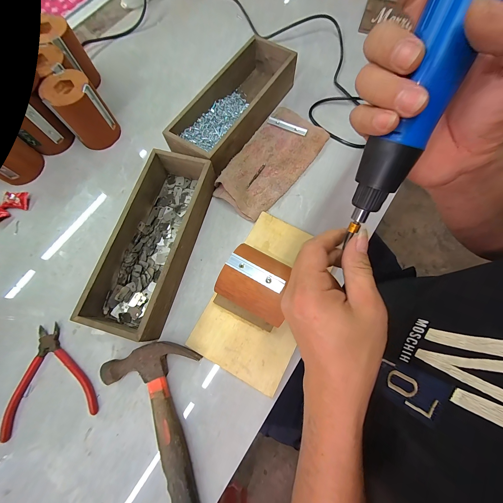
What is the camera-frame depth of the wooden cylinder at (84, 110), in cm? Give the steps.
Edges: (50, 75), (114, 143)
True size parallel to the image plane ≈ 16.9 cm
Size in pixels = sqrt((114 - 50)^2 + (143 - 75)^2) = 93 px
Focal length ≈ 240 px
Distance from the camera = focal length * true size / size in pixels = 240 * 16.9 / 93 = 43.6 cm
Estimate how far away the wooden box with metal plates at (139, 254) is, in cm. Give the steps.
Edges: (181, 155), (112, 334)
True size parallel to the image plane ≈ 30.1 cm
Size in pixels = sqrt((181 - 112)^2 + (334 - 155)^2) = 192 px
Distance from the camera = focal length * true size / size in pixels = 240 * 30.1 / 192 = 37.6 cm
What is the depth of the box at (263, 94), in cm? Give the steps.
Edges: (283, 46), (188, 155)
True size parallel to the image plane ≈ 27.2 cm
Size in pixels = sqrt((283 - 188)^2 + (155 - 46)^2) = 145 px
Distance from the camera = focal length * true size / size in pixels = 240 * 27.2 / 145 = 45.0 cm
